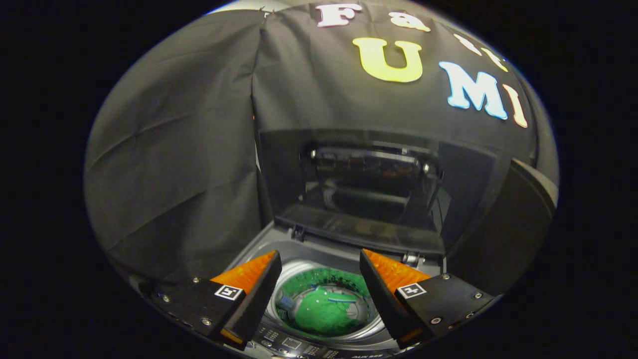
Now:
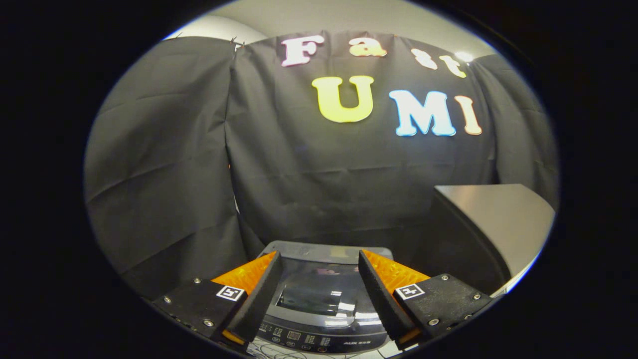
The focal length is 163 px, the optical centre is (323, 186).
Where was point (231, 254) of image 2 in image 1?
[244, 217]
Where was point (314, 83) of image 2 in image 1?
[355, 41]
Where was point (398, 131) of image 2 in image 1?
[451, 101]
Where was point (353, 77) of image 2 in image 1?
[399, 41]
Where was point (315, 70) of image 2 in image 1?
[356, 31]
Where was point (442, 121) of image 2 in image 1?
[494, 102]
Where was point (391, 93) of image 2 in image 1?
[441, 63]
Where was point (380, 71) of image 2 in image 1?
[426, 43]
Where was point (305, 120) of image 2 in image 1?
[345, 73]
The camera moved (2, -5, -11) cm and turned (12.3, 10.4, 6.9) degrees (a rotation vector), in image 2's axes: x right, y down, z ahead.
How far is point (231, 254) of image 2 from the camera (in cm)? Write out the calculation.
In image 1: (244, 217)
Lens distortion: too large to triangulate
Depth: about 65.5 cm
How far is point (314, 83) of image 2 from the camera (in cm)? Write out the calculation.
In image 1: (355, 41)
Lens distortion: too large to triangulate
Depth: about 71.0 cm
